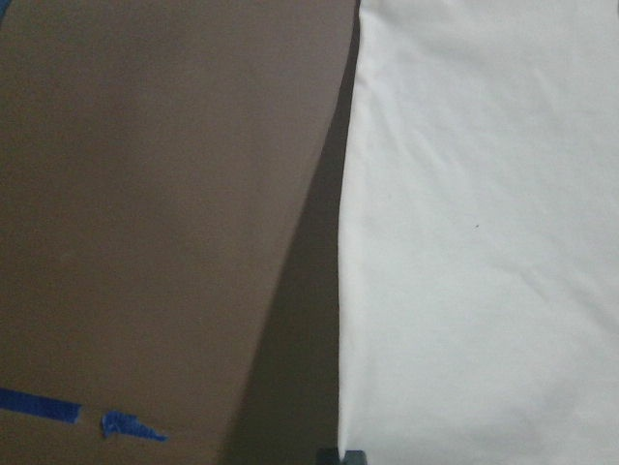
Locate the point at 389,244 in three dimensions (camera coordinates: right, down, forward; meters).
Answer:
(0.042, 0.005, 0.240)

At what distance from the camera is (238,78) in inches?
9.45

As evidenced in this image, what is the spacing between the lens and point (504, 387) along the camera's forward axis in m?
0.235

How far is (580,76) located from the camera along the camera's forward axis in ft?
0.816

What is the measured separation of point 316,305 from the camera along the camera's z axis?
0.237 m

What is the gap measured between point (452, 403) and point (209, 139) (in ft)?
0.614

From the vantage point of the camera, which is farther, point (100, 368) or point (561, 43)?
point (561, 43)

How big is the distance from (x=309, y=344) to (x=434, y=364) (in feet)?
0.220

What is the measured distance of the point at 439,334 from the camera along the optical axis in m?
0.238

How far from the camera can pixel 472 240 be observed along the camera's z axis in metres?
0.242

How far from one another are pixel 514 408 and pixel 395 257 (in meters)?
0.100

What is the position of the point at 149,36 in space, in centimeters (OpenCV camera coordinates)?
(-8.5, -10.5, 23.8)

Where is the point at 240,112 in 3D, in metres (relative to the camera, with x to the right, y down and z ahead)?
(-0.037, -0.065, 0.239)

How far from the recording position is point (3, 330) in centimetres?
22.7

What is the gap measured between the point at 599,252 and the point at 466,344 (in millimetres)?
87

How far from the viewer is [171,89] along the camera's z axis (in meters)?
0.238

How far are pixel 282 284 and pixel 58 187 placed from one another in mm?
126

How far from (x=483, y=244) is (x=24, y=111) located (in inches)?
9.89

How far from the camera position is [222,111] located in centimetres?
23.9
